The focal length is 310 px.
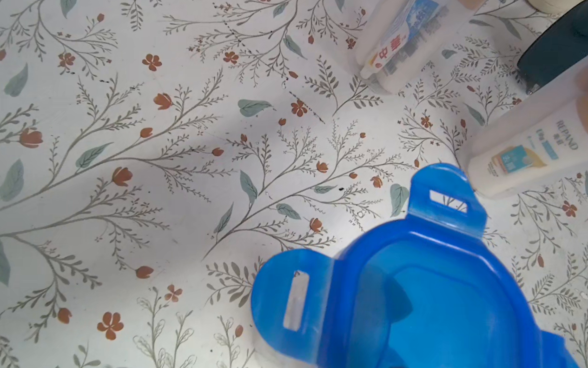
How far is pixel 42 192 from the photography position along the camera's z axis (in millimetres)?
218

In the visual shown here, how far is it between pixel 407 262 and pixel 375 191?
0.564ft

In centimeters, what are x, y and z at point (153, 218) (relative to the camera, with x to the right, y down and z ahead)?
(-11.0, 2.6, 23.3)

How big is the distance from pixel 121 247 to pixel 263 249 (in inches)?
4.21

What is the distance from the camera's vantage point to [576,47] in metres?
0.37

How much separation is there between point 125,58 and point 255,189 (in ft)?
0.52

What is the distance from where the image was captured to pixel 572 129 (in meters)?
0.25

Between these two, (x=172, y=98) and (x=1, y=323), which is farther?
(x=172, y=98)

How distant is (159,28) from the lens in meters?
0.29

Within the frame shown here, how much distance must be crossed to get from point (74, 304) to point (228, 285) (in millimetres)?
107

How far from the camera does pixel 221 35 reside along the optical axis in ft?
1.02

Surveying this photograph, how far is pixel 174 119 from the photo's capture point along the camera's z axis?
266mm

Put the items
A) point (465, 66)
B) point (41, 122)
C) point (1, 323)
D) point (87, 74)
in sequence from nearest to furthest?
point (1, 323), point (41, 122), point (87, 74), point (465, 66)

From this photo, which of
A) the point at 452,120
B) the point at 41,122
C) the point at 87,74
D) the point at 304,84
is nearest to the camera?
the point at 41,122

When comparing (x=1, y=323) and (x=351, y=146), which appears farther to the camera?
(x=351, y=146)

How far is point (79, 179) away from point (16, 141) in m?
0.06

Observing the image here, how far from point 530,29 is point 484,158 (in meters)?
0.24

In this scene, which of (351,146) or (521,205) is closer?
(351,146)

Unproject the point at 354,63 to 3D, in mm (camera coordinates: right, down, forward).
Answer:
(61, -117, 343)

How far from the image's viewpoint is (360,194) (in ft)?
0.95

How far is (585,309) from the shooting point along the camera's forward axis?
1.034ft

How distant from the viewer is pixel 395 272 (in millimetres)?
125

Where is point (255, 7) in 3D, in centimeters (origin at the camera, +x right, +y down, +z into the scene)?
(-4.2, -17.0, 33.4)
